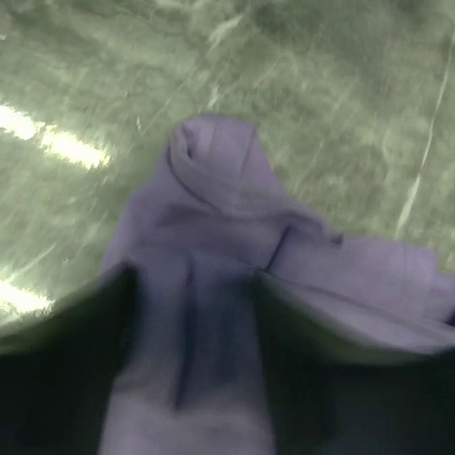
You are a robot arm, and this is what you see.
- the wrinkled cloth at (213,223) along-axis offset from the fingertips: 0.03m.
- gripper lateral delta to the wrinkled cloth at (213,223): Right 0.01m.
